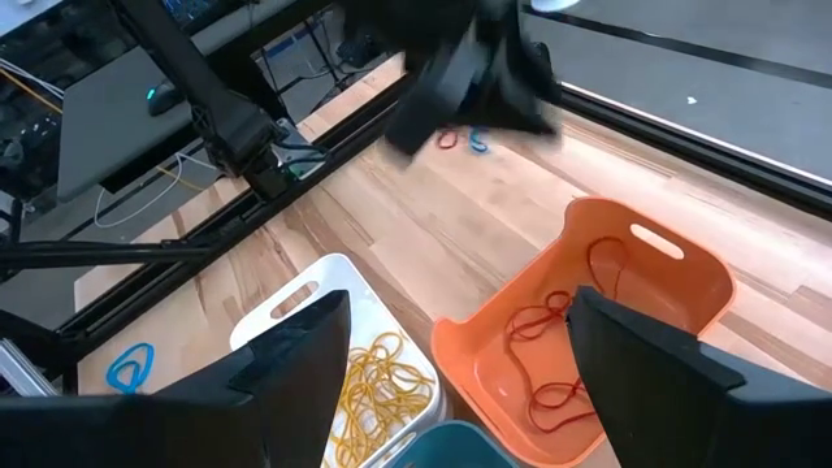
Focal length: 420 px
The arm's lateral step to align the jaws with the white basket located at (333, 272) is one hundred five millimetres left.
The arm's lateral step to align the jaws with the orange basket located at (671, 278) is one hundred ninety-eight millimetres right.
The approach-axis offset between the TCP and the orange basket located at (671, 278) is two hundred twenty-six millimetres.
